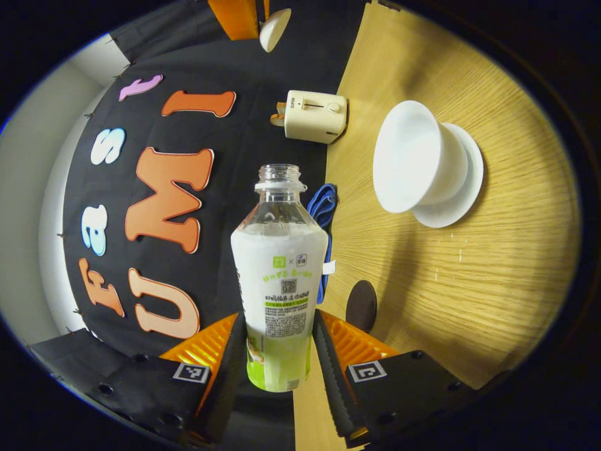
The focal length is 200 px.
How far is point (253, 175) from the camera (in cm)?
60.5
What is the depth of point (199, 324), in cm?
60.3
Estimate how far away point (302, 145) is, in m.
0.604
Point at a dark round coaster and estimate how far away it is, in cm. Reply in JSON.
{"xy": [362, 302], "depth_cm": 22.3}
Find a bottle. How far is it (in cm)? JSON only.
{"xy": [278, 238], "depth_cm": 9.4}
